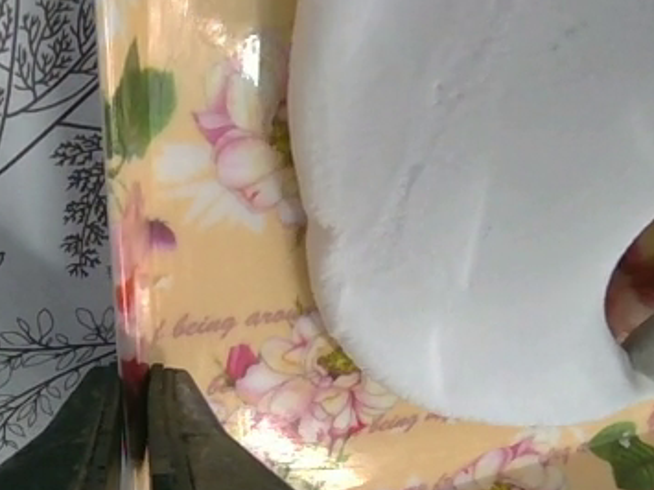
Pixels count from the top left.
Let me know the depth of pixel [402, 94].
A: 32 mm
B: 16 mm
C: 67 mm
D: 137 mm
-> D
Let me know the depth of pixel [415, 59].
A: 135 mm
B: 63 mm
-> A
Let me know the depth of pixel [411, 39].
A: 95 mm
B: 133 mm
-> B
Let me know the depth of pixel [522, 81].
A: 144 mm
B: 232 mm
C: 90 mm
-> A
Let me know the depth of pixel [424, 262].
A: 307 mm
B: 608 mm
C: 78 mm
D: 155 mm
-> D
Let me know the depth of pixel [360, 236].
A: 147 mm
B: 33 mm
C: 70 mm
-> A
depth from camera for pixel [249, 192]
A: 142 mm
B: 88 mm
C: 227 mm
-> A
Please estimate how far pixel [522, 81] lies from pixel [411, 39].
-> 22 mm
